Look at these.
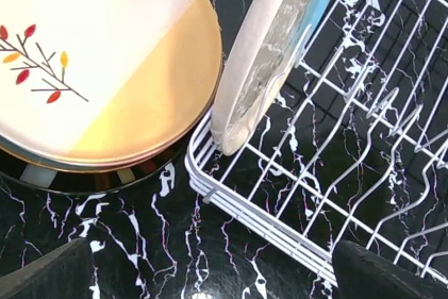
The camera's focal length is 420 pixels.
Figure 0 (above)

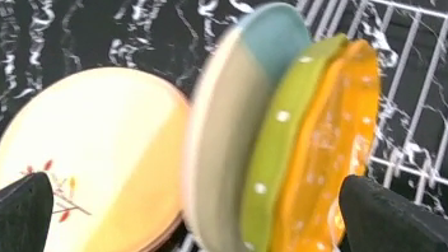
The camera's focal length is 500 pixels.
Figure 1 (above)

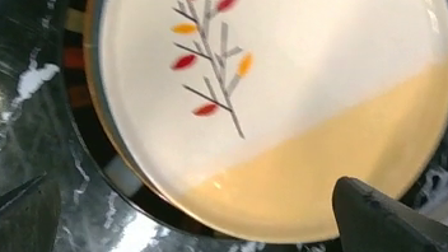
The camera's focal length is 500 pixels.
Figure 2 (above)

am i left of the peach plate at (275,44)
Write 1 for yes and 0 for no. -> 1
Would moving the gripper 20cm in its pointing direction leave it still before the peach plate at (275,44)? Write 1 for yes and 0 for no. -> 0
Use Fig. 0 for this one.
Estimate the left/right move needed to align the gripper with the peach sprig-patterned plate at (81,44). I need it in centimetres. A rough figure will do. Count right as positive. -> -11
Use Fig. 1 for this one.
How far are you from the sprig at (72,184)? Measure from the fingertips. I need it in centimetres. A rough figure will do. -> 34
